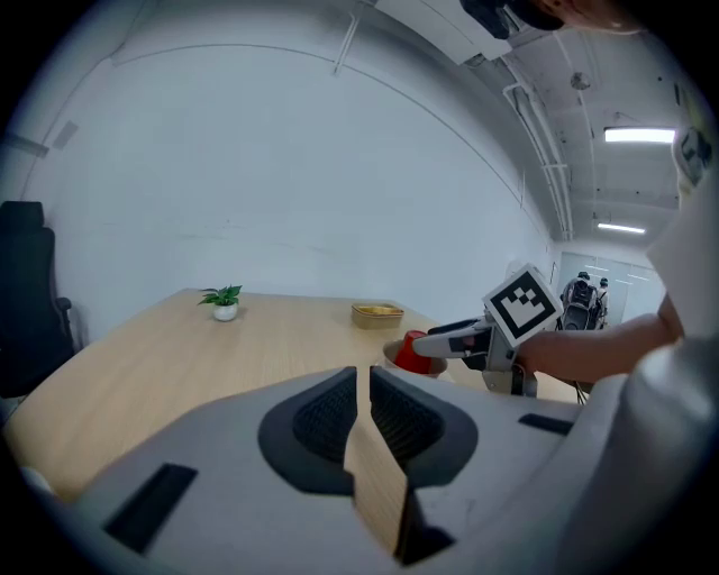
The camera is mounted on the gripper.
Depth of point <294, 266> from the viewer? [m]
0.747 m
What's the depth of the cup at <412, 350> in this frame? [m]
0.253 m
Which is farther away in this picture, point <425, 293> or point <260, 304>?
point <425, 293>
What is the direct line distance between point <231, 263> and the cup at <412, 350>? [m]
0.771 m
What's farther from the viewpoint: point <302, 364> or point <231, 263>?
point <231, 263>
